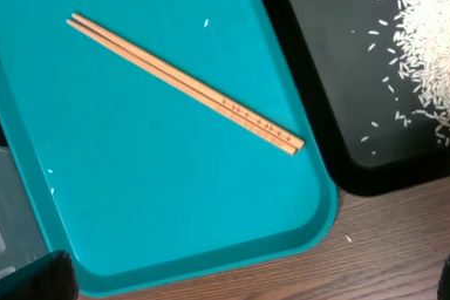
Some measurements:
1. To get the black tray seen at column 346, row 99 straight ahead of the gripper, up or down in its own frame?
down
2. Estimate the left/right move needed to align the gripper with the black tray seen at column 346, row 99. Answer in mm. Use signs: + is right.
65
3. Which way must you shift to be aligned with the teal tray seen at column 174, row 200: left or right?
left
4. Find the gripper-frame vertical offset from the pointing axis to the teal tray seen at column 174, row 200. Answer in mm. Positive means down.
127
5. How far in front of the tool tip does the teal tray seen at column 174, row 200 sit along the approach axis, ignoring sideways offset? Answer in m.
0.214
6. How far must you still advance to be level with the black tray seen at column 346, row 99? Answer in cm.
19.2
